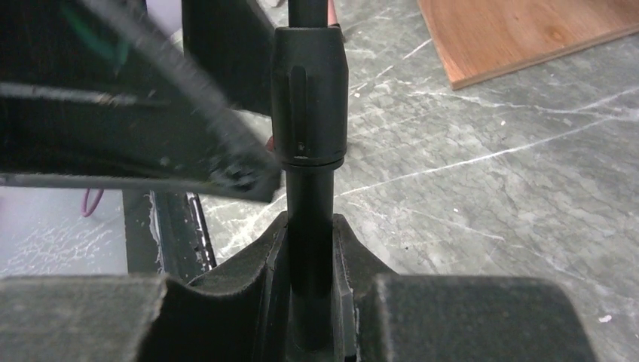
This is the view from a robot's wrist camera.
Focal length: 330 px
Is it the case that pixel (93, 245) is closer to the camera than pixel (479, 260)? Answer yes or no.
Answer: No.
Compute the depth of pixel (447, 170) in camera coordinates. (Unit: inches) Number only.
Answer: 13.1
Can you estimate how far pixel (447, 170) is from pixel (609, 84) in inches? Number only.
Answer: 6.8
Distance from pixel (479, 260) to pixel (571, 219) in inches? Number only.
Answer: 3.2
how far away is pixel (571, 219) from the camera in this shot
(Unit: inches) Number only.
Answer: 10.6
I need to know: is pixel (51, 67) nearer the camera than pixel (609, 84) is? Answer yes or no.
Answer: Yes.
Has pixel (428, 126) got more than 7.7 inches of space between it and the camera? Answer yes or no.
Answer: Yes.
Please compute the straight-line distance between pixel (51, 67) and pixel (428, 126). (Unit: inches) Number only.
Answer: 13.5
